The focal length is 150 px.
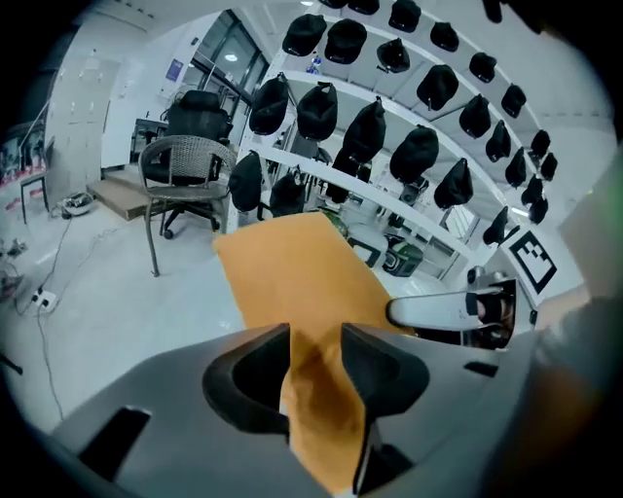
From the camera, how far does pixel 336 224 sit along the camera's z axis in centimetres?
84.7

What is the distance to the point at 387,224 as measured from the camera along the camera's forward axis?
3135mm

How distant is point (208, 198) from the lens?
0.58 m

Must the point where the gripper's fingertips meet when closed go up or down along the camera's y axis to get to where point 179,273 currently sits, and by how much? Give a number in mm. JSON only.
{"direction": "down", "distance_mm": 64}

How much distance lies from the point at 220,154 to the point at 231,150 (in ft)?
0.25

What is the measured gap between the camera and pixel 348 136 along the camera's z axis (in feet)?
1.54

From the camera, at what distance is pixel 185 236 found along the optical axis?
0.86 metres

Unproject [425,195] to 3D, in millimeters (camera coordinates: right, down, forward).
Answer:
(2749, -1360, 2983)

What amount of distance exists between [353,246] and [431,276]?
46.24 inches

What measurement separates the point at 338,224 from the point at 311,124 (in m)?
0.53

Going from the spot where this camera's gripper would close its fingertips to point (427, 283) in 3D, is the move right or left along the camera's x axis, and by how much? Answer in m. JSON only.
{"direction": "right", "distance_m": 1.047}

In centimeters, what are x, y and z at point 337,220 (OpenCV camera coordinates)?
(14.1, -18.5, 86.2)

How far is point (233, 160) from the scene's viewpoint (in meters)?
0.74

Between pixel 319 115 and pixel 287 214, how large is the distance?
39.4 cm

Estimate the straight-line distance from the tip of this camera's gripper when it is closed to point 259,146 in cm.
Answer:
69.7

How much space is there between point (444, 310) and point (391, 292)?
2.750ft

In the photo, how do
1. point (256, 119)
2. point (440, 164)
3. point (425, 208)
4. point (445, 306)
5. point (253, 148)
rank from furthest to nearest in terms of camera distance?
point (425, 208), point (440, 164), point (253, 148), point (256, 119), point (445, 306)

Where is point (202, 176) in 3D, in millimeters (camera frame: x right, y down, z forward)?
(-704, -478, 751)

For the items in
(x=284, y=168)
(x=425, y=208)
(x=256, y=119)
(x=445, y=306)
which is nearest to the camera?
(x=445, y=306)

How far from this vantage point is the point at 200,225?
1.04 meters

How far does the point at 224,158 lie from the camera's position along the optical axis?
0.75 metres

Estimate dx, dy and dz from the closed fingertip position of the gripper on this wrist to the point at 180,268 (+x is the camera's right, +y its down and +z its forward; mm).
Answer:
(-726, 42, 526)

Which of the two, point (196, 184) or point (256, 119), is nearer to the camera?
point (256, 119)

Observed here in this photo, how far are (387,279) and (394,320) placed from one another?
947 millimetres

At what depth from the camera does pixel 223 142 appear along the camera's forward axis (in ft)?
2.61

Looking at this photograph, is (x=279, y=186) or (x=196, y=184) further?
(x=196, y=184)

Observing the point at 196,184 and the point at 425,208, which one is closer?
the point at 196,184
